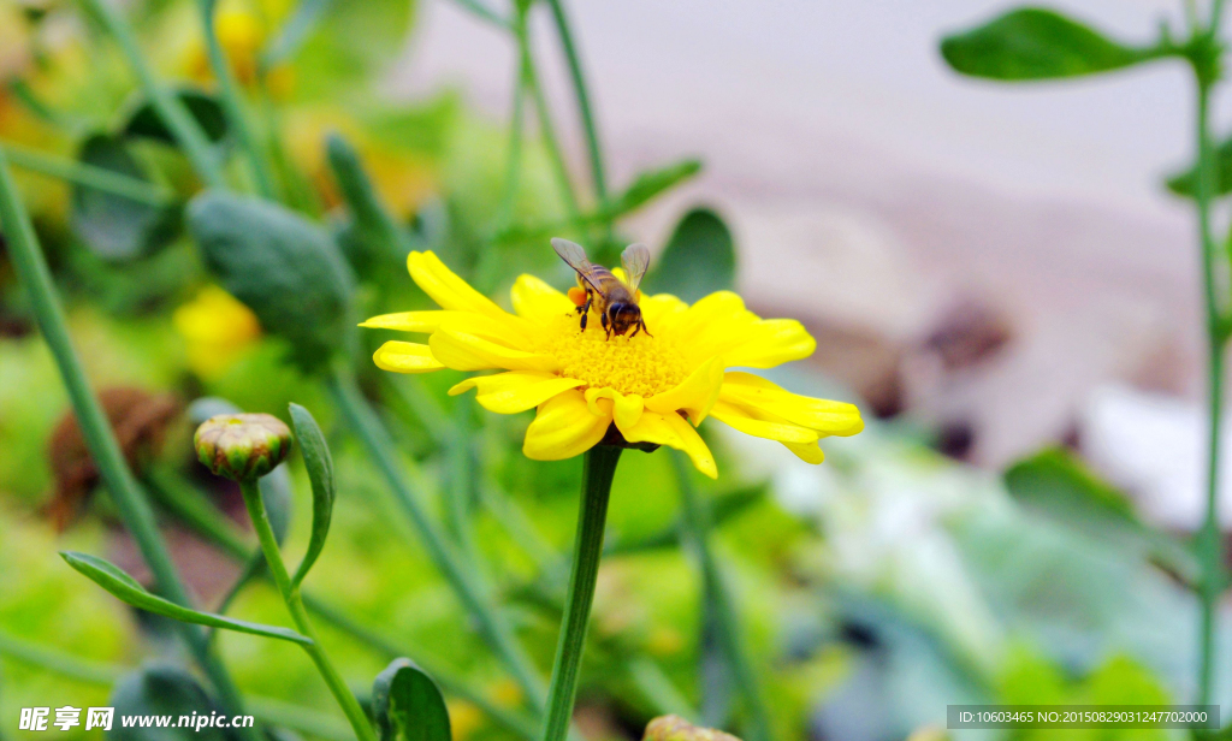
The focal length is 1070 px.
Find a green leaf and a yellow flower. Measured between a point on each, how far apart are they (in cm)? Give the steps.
Green leaf: pixel (161, 604), depth ~ 9.8 cm
Yellow flower: pixel (616, 367), depth ~ 11.0 cm
Difference in the image plane ~ 4.7 cm
Depth difference = 11.0 - 9.8 = 1.2 cm
Distance = sqrt(difference in the image plane**2 + depth difference**2) = sqrt(4.7**2 + 1.2**2) = 4.9 cm
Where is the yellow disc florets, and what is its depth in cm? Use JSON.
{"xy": [614, 359], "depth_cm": 11.1}
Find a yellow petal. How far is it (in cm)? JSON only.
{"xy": [791, 405], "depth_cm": 11.0}
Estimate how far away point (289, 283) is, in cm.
16.5
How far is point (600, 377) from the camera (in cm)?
10.9
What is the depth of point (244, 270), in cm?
16.3
